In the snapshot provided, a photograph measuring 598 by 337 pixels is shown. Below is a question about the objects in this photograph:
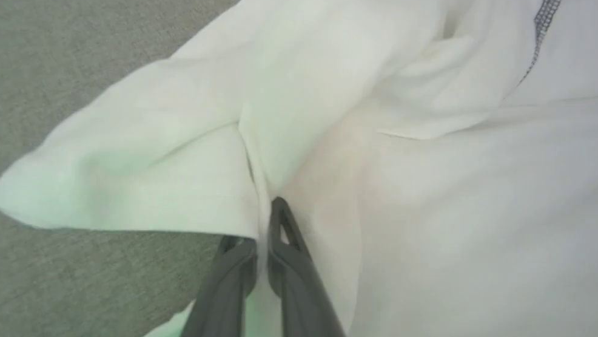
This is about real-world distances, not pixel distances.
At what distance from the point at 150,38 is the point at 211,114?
8.1 cm

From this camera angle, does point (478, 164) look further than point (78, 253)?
Yes

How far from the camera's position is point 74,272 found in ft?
0.351

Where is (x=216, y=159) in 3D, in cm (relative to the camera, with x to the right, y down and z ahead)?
(-3.2, -0.3, 11.2)

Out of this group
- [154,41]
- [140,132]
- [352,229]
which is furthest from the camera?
[154,41]

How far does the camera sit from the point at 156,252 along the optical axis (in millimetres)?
114

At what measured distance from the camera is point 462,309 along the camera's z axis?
0.127m

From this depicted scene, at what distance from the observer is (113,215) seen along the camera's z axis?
0.102 meters

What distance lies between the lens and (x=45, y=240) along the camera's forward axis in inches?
4.31

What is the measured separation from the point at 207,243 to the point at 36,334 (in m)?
0.069

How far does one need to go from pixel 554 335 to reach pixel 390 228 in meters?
0.081

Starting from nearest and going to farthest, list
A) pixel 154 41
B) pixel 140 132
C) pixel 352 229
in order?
pixel 140 132, pixel 352 229, pixel 154 41

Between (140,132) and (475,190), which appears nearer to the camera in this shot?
(140,132)

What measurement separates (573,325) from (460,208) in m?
0.066

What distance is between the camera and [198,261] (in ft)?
0.377

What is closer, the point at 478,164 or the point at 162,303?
the point at 162,303

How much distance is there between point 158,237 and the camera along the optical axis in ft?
0.381

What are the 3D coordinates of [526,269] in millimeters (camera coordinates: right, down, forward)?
(100, 45, 137)

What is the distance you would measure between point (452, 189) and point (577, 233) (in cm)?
6.6

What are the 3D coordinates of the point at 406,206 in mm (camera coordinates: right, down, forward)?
(47, 17, 137)

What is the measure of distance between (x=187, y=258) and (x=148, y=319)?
0.025 metres

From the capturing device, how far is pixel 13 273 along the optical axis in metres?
0.103

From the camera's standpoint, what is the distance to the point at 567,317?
0.132 m
